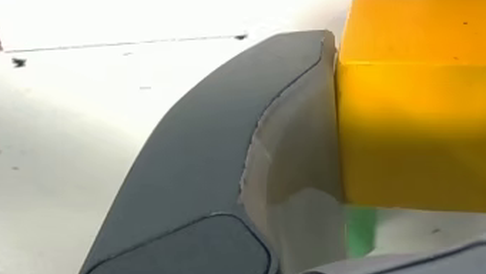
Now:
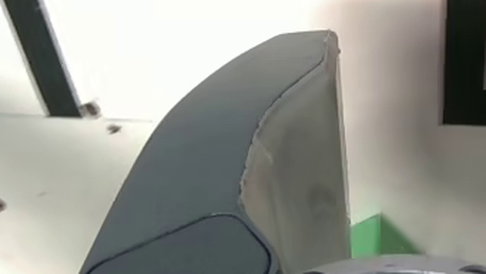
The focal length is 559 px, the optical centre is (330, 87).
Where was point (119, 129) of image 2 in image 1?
[23, 62]
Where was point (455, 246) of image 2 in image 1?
hidden
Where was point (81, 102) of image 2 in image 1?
out of view
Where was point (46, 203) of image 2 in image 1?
out of view
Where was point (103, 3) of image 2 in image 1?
out of view
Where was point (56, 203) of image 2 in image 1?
out of view
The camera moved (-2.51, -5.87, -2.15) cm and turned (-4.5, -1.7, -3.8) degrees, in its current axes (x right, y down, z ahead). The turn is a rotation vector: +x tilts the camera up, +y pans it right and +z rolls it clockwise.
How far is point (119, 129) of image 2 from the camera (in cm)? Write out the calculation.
In image 1: (23, 62)
Lens distortion: small
Without the rotation = (23, 62) rotated by (4.5, 1.7, 3.8) degrees = (46, -1)
Disparity in y = -1 - 129 = -130 px
Pixels from centre = -1 - 87 = -88 px
Depth = (focal length × move down - pixels from centre × move ahead) / disparity = (559 × (-5.87) - (-88) × (-2.15)) / (-130) = (-3281.33 - 189.2) / (-130) = -3470.53 / (-130) = 26.7 cm
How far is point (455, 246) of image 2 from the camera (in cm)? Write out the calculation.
In image 1: hidden, so can't triangulate
Depth ≈ 27.1 cm
